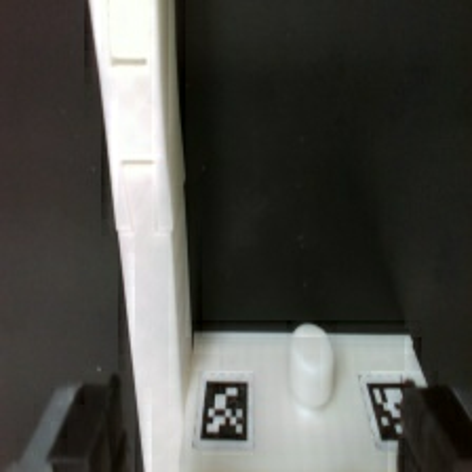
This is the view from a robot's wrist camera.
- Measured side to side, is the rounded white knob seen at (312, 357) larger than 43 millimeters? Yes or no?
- no
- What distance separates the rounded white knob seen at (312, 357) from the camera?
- 15.0 centimeters
